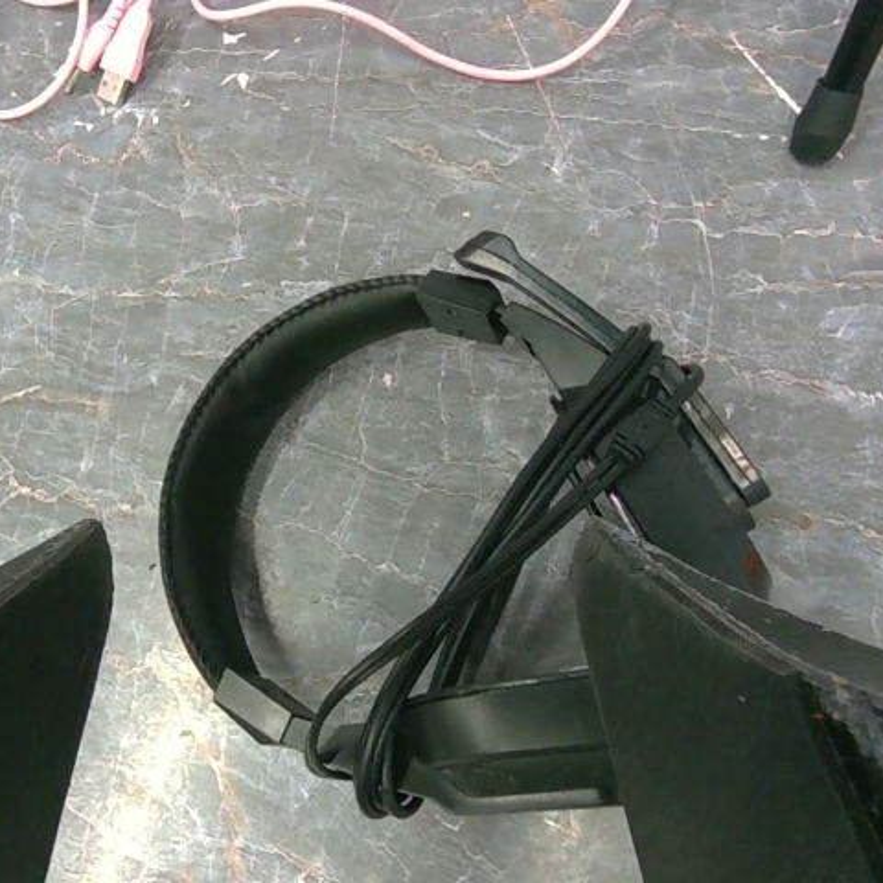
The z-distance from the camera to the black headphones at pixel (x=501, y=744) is 18.2 centimetres.
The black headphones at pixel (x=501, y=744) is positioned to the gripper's right.
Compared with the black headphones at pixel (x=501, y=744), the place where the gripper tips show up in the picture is higher.
